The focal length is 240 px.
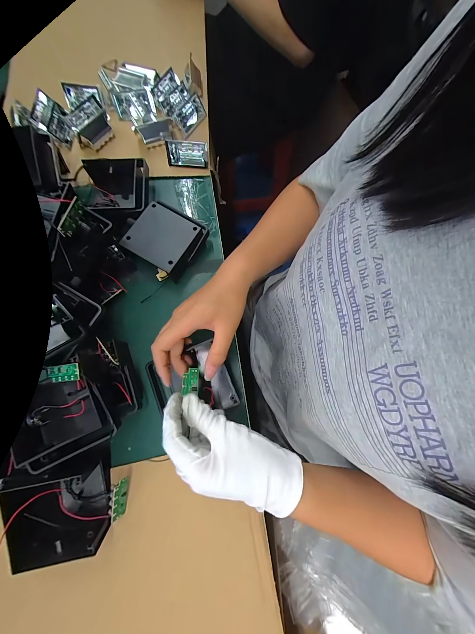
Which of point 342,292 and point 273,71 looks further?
point 273,71

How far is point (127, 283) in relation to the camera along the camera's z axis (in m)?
0.35

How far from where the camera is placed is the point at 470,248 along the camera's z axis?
0.14m

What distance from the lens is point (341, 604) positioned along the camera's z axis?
445 millimetres

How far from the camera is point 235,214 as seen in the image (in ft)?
3.62

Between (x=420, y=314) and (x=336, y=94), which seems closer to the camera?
(x=420, y=314)

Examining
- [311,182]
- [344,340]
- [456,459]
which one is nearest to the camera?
[456,459]

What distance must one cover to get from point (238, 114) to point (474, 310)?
3.363 ft

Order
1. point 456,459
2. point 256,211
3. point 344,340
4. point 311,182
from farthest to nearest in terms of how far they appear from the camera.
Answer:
point 256,211
point 311,182
point 344,340
point 456,459

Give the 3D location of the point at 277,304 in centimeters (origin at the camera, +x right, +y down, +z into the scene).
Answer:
(5.1, -1.6, 30.5)

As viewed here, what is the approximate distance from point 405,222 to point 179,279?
0.28 meters

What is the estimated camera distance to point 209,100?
0.81 m

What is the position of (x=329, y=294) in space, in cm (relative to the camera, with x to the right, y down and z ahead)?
(8.4, -2.0, 21.8)

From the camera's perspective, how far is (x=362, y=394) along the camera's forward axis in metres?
0.19

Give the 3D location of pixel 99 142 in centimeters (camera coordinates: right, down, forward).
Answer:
(-23.1, -29.3, 40.1)

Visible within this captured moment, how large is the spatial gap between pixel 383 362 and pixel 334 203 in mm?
178

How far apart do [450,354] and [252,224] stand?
1111mm

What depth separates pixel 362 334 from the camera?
196 millimetres

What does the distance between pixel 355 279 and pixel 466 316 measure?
76 mm

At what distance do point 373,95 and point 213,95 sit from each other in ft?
2.44

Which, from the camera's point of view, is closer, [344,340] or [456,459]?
[456,459]

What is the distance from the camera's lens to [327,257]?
0.23m

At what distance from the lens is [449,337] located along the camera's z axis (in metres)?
0.15
